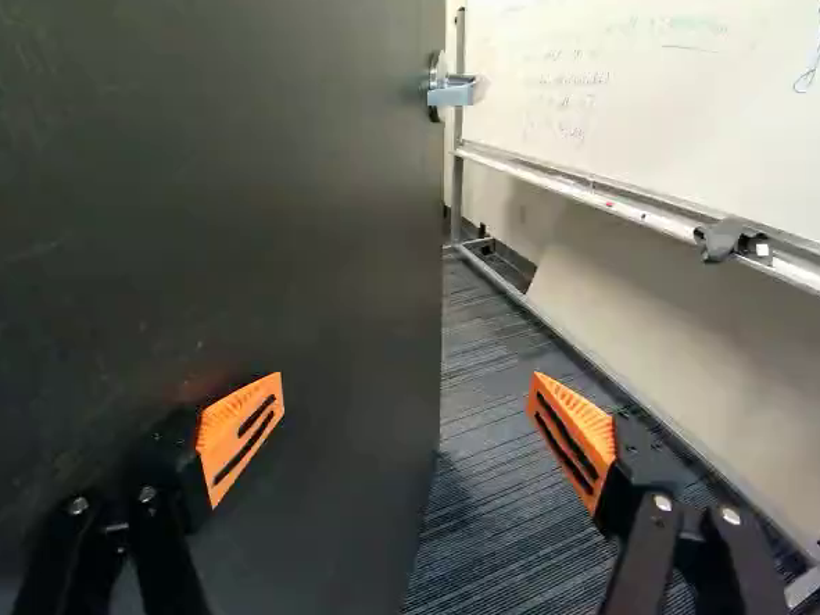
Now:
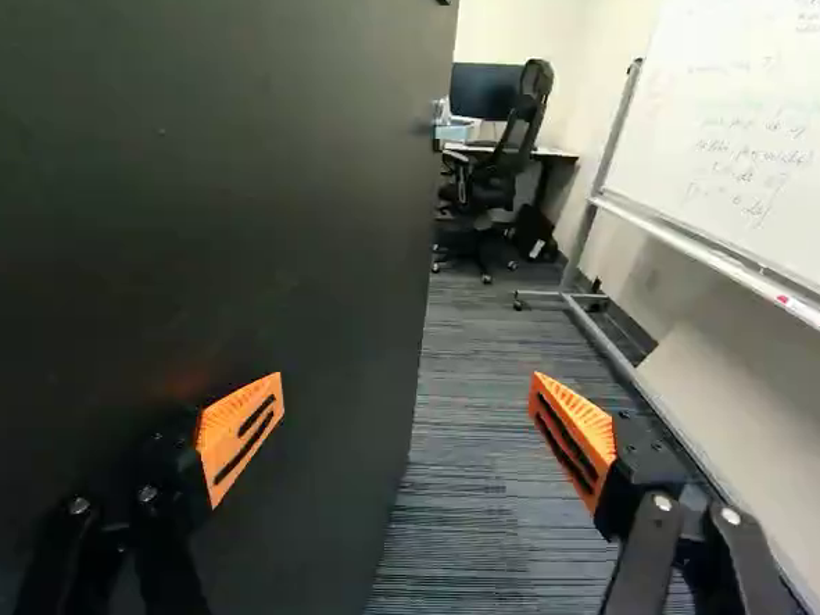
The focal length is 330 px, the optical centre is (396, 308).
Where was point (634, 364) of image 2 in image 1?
[524, 291]
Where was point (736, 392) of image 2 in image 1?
[599, 291]
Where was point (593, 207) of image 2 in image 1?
[459, 159]
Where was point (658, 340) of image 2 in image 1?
[536, 264]
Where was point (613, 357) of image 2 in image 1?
[510, 292]
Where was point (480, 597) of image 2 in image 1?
[435, 537]
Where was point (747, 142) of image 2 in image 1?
[559, 72]
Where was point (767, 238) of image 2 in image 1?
[590, 155]
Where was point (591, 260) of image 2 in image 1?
[471, 207]
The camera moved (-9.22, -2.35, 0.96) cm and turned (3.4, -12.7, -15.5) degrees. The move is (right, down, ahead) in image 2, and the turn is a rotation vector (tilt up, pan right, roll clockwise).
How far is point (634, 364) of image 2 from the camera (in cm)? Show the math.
Same point in image 1: (524, 291)
Lens distortion: small
Without the rotation = (524, 291) rotated by (-3.4, 12.7, 15.5) degrees = (614, 359)
Parallax in x = 614 − 634 = -20 px
Pixels from centre = 614 − 396 = 218 px
Depth = (focal length × move right − pixels from centre × move ahead) ÷ parallax = (330 × (-9.22) − 218 × 0.96) ÷ (-20) = (-3042.6 − 209.28) ÷ (-20) = -3251.88 ÷ (-20) = 162.6 cm
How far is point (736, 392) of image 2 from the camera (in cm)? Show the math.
Same point in image 1: (599, 291)
Lens distortion: too large to triangulate
Depth ≈ 104.9 cm
